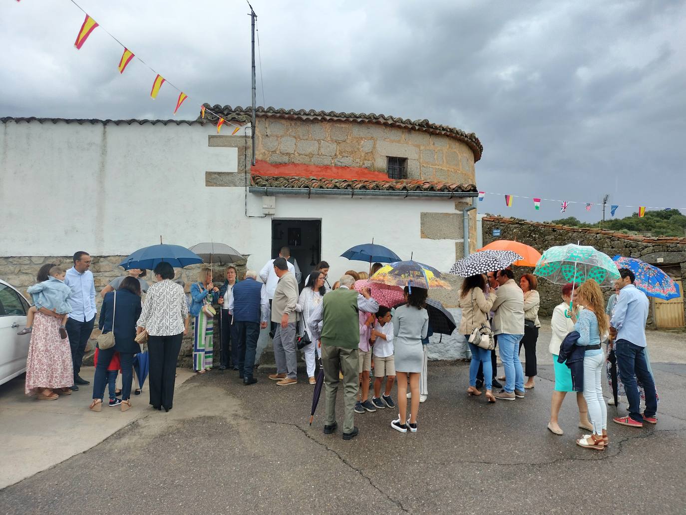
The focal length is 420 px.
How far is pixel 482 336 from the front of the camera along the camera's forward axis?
5.19 metres

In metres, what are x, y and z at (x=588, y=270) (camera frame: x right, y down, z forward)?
(2.94, 0.16, 5.02)

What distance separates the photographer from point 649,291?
16.7 feet

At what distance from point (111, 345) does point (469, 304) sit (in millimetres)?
4309

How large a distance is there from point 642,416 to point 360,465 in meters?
3.42

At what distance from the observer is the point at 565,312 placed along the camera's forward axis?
443 cm

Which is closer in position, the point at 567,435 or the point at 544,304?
the point at 567,435

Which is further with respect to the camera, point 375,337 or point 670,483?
point 375,337

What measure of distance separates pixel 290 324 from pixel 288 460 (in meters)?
2.60

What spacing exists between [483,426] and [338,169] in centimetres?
751

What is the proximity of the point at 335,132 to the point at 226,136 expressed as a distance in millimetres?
3893

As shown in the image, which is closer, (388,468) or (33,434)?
(388,468)

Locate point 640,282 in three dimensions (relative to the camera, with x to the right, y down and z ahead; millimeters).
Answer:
(3629, 304, 5102)

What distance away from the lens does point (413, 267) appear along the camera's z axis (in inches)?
168

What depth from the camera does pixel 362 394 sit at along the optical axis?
5250 millimetres

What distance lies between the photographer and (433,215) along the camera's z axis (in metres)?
7.86

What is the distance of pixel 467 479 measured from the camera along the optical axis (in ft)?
11.1

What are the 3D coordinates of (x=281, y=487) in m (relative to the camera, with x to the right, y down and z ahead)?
(-0.47, 1.77, 3.22)

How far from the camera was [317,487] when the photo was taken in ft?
10.6

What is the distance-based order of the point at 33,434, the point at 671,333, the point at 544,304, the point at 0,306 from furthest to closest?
the point at 544,304 → the point at 671,333 → the point at 0,306 → the point at 33,434

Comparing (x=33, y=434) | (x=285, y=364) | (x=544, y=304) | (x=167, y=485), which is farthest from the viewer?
(x=544, y=304)

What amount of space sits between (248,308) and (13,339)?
2.90m

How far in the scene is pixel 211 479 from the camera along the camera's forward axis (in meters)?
3.34
